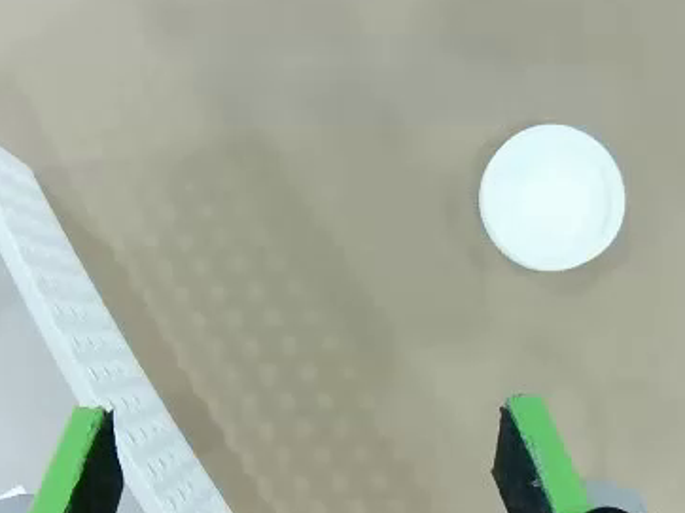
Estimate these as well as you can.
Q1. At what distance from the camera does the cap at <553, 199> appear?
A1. 9.6 inches

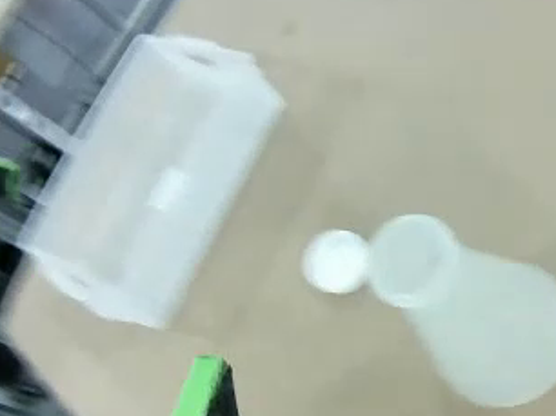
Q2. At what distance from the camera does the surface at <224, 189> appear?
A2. 25.8 inches

